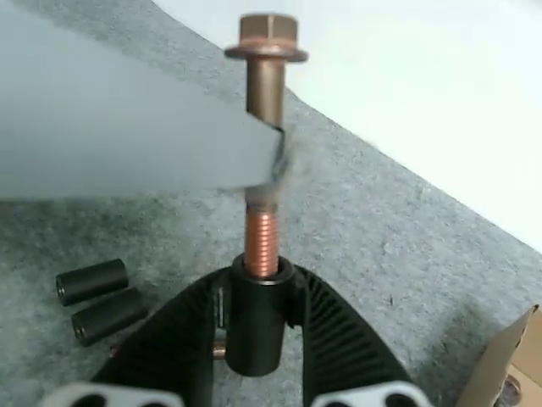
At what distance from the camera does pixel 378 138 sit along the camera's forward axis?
0.465m

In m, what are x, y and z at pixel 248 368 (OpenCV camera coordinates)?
(-0.009, 0.047, 0.110)

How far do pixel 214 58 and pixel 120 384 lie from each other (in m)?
0.509

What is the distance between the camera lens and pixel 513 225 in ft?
1.347

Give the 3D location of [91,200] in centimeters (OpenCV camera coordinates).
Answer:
(-12.9, -0.2, 26.2)

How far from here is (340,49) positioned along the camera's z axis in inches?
17.97

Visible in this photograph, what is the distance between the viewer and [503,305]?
0.317 m

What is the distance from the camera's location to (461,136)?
0.411 m

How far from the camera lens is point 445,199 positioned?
424 mm

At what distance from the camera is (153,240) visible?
253 mm

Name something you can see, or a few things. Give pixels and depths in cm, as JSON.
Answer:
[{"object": "black sleeve", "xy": [253, 339], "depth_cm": 10.7}]

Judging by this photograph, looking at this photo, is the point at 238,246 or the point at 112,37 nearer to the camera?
the point at 238,246

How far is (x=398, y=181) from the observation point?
42.3cm

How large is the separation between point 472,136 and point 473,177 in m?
0.045

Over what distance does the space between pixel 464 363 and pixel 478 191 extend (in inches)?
8.75

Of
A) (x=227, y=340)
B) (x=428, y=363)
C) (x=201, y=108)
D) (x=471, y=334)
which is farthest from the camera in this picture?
(x=471, y=334)

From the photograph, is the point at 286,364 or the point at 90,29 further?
the point at 90,29

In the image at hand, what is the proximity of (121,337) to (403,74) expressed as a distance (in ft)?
1.240
